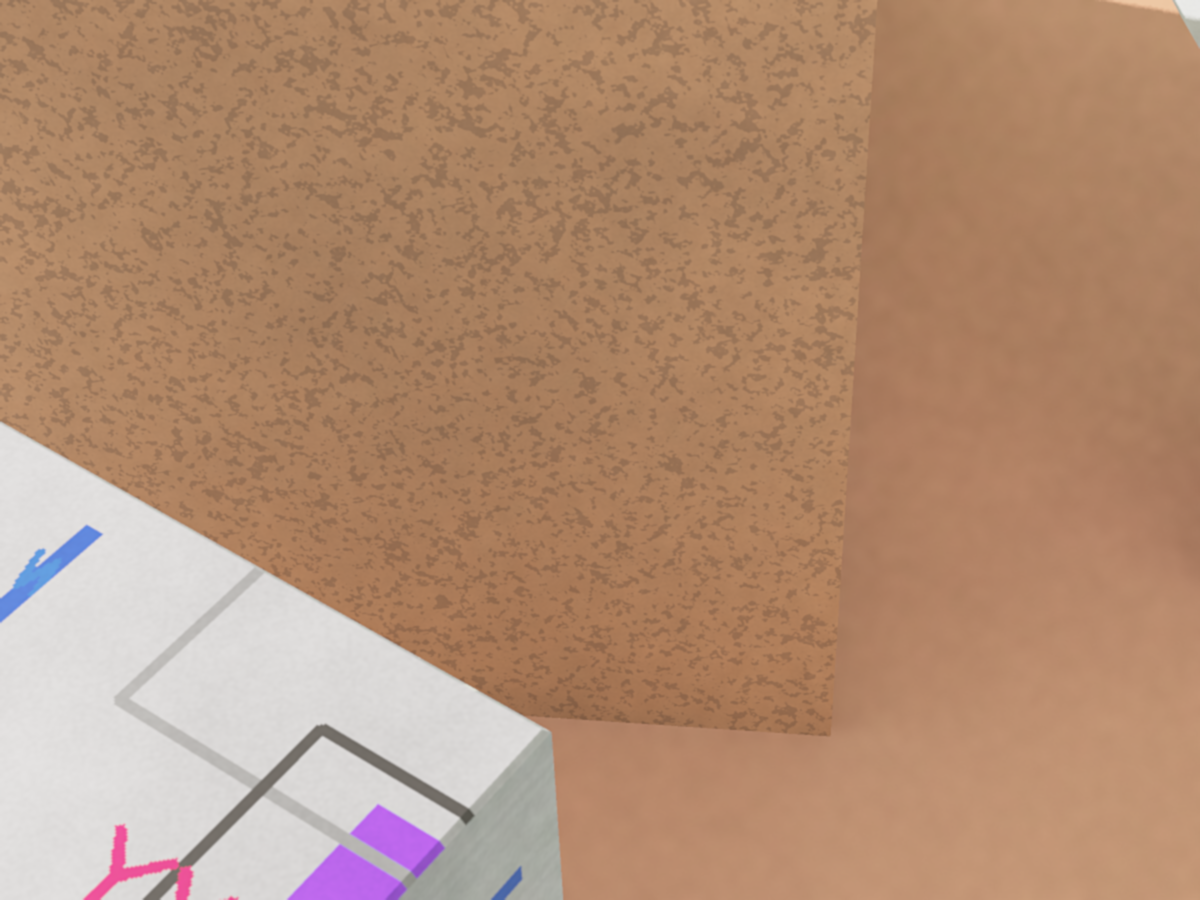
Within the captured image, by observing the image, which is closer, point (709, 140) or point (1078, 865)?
point (709, 140)

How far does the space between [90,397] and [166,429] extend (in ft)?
0.053

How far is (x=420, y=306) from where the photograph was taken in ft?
1.477

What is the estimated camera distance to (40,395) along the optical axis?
0.478 meters

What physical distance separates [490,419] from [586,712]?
0.298ft

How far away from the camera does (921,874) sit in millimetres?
502

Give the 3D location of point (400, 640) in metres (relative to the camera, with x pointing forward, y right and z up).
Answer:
(0.521, -0.043, -0.041)

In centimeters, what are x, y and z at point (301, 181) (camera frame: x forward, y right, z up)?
(43.2, -5.3, 4.8)

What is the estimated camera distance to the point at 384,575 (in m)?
0.506

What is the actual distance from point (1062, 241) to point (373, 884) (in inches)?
16.61

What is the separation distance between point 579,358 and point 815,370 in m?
0.044

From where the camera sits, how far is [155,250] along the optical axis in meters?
0.447

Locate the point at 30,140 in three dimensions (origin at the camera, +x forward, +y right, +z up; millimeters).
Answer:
(432, -102, 55)

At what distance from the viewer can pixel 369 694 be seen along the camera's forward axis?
0.917ft

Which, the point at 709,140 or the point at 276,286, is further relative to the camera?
the point at 276,286

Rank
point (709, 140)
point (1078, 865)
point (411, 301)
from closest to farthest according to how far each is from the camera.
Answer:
point (709, 140), point (411, 301), point (1078, 865)

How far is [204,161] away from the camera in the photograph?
0.431 meters

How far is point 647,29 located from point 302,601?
0.484 feet

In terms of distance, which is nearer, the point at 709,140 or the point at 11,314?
the point at 709,140

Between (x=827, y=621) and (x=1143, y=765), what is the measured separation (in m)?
0.079

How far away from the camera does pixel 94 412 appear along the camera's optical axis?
18.90 inches

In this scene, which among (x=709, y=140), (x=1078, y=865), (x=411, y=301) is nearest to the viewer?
(x=709, y=140)

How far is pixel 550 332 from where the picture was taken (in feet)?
1.481
